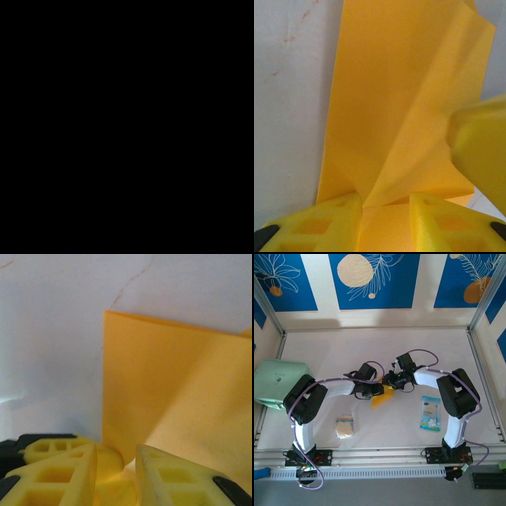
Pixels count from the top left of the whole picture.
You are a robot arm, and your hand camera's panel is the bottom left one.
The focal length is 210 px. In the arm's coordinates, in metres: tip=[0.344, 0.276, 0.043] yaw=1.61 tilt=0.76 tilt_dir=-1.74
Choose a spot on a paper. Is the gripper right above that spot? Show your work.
Paper: at (182, 385)
Going straight down, the gripper lands at: (152, 428)
Offset right in the image ≈ 0.014 m
Offset up in the image ≈ 0.030 m
Image right, in the arm's axes = (cos(yaw), sin(yaw)) = (cos(1.61), sin(1.61)) = (-0.039, 0.999)
Image up, in the arm's axes = (-sin(yaw), cos(yaw)) = (-0.999, -0.039)
Move = offset right * image right + offset up * image up = 0.014 * (-0.039, 0.999) + 0.030 * (-0.999, -0.039) = (-0.031, 0.013) m
Goal = tip + move = (0.344, 0.276) + (-0.031, 0.013) = (0.313, 0.289) m
Length of the move = sqrt((-0.031)^2 + 0.013^2) = 0.034 m
Lined up (within 0.02 m)? 0.034 >= 0.02, so no
